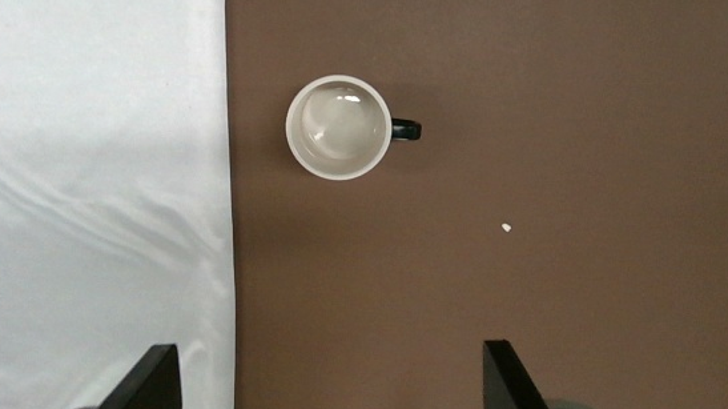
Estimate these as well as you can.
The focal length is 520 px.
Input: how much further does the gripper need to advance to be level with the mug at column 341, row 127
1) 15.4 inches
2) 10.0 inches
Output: 1
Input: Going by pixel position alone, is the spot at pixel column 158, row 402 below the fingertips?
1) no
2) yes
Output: 2
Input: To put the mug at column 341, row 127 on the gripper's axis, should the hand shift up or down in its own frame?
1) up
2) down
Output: 1
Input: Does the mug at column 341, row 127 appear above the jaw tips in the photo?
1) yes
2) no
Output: 1
